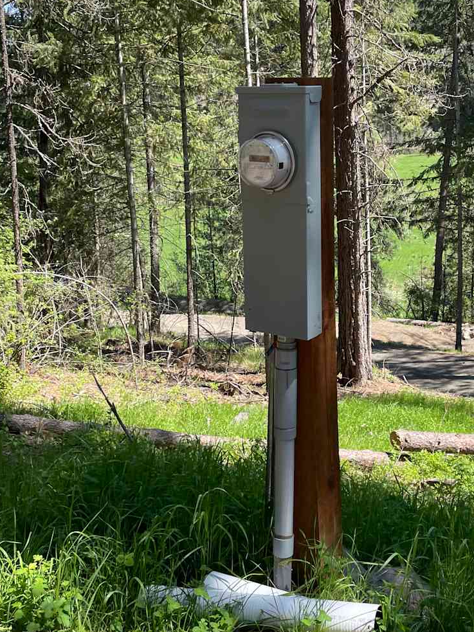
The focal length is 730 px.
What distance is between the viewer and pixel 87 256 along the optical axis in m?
19.8

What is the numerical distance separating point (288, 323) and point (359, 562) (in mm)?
1068

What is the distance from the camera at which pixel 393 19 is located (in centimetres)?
1522

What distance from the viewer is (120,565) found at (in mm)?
2733

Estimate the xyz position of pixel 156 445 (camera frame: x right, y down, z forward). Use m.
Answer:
(-0.53, 0.86, 4.93)

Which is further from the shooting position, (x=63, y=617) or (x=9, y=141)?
(x=9, y=141)

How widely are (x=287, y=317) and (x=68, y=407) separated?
4883mm

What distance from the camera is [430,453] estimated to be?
7.45 meters

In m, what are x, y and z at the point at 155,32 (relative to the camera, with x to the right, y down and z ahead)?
(-1.77, -6.20, 15.91)

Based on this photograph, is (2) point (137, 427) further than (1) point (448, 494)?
Yes

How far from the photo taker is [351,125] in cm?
1097

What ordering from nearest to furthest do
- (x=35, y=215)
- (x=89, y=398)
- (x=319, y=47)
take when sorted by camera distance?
(x=89, y=398), (x=319, y=47), (x=35, y=215)

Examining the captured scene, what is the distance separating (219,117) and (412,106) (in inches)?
271

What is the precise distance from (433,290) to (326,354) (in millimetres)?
29881

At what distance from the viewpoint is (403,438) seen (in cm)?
762

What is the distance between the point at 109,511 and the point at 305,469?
0.91 meters

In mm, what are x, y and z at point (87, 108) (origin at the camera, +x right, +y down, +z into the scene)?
(-3545, -4939, 17534)

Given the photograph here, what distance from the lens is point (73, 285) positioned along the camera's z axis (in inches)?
459

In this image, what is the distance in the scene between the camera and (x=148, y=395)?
31.8 ft

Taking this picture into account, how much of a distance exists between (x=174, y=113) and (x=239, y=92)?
55.9 feet

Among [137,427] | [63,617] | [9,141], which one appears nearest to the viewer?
[63,617]

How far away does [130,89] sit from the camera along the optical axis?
704 inches

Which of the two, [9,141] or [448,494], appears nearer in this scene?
[448,494]
